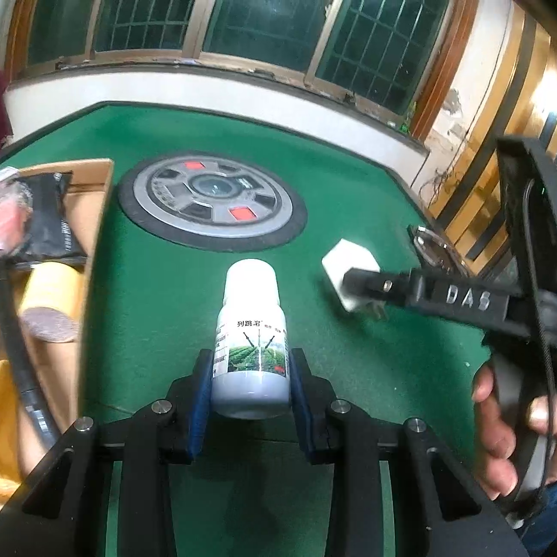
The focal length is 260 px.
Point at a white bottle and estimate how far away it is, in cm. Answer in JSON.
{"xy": [252, 339], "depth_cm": 11.1}
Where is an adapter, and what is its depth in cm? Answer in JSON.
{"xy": [346, 264], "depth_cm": 18.8}
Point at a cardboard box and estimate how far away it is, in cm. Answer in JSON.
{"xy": [93, 240], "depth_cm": 15.5}
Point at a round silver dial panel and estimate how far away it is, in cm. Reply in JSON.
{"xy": [213, 199], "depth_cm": 28.4}
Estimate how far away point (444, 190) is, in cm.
117.3
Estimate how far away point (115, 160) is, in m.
0.31
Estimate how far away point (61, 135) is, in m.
0.35
